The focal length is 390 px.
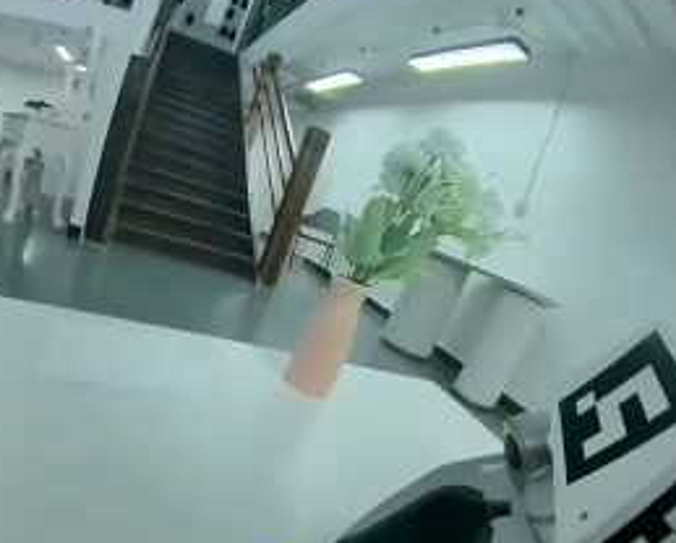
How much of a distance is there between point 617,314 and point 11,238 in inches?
142.16

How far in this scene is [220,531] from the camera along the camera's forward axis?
0.593 feet

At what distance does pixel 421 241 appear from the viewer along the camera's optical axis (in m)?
0.381

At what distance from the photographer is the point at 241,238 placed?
3220 mm

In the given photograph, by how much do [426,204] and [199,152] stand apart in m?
3.610

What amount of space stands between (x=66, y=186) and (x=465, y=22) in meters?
3.174

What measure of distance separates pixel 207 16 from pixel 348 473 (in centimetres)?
663.2

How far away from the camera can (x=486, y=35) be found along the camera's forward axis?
115.87 inches

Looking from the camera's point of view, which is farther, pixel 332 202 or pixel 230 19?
pixel 230 19

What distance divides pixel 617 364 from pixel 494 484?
0.266ft

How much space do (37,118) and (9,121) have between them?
44.1 centimetres

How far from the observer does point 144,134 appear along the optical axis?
3264 mm

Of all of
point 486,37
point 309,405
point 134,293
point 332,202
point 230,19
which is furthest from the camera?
point 230,19

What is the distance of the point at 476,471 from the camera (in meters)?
0.188

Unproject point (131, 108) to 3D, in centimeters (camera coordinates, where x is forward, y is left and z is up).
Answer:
(229.6, 125.2, 110.2)

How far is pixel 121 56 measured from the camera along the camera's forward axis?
2307mm

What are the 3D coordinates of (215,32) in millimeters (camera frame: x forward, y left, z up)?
(5369, 1612, 3550)

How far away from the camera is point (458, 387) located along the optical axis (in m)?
2.375

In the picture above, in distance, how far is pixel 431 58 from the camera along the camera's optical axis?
3.025 meters

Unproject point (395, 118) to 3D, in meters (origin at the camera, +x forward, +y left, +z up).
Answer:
(3.997, -0.585, 1.516)

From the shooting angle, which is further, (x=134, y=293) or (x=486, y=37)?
(x=486, y=37)

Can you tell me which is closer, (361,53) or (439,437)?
(439,437)

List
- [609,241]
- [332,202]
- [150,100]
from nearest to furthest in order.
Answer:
[609,241] < [150,100] < [332,202]
